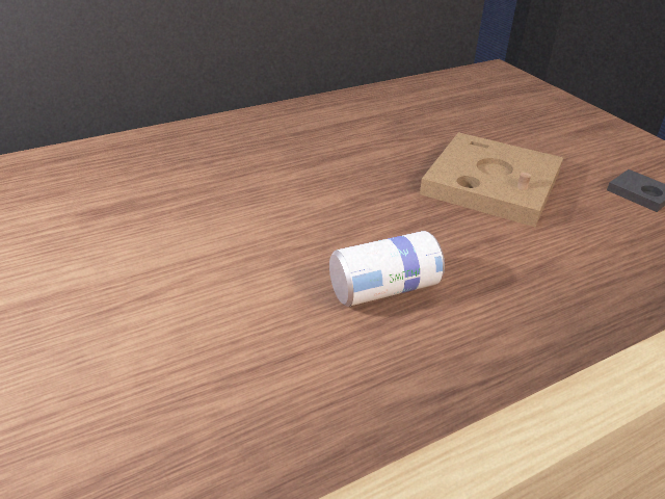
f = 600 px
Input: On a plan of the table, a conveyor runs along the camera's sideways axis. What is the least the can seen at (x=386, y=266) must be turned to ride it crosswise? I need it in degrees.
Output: 68
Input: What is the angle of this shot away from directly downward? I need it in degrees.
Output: 52
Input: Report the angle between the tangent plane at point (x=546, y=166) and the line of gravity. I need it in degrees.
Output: 90
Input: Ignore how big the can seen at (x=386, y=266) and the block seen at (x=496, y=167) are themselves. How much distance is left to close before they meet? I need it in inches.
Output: 6.2
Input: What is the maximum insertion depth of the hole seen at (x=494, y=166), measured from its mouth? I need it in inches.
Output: 0.4
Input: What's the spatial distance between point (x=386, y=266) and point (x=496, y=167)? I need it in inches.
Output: 14.0
